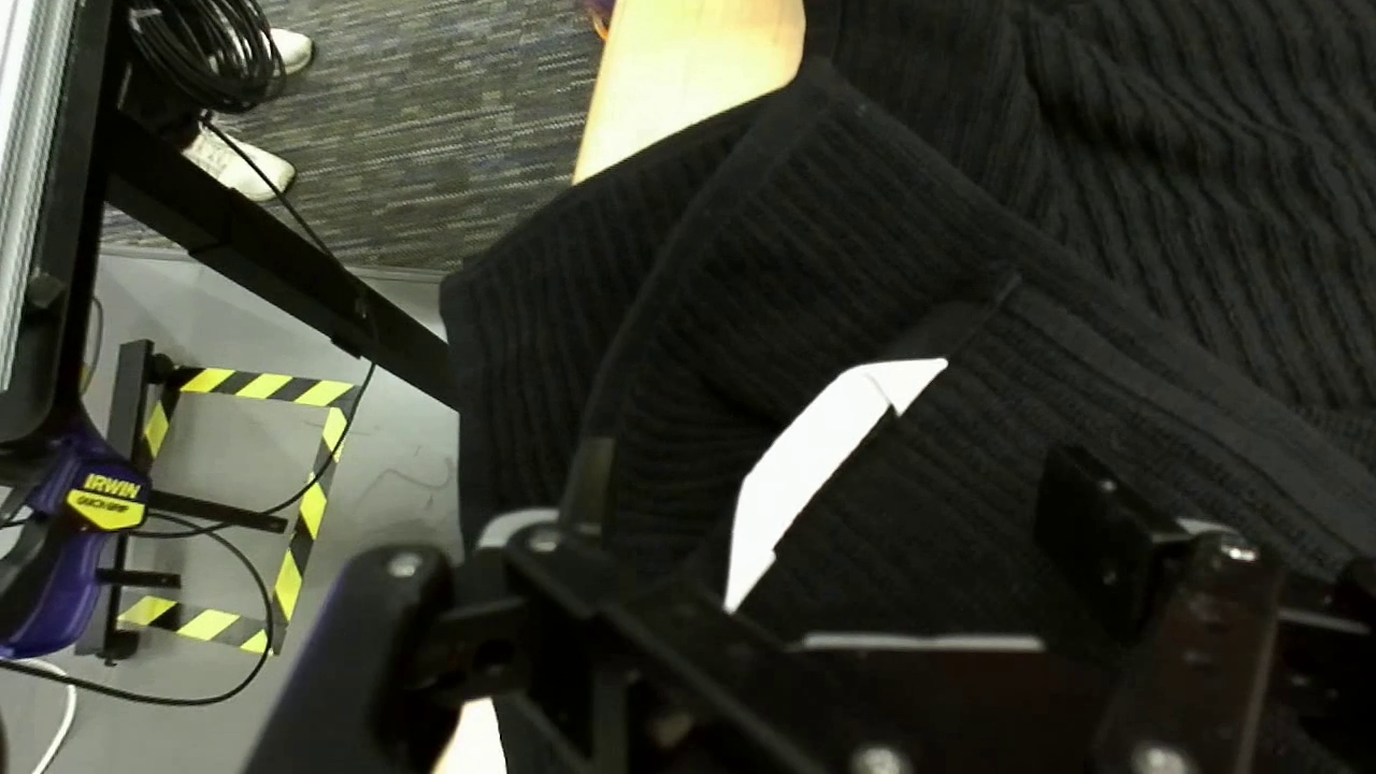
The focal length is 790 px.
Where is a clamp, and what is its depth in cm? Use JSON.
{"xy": [81, 528], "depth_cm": 47.0}
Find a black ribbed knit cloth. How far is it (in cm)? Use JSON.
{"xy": [688, 301], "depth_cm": 20.9}
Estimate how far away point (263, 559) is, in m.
1.402
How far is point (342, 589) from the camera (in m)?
0.101
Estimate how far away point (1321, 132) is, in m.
0.202
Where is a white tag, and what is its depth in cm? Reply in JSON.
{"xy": [813, 452], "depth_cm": 18.1}
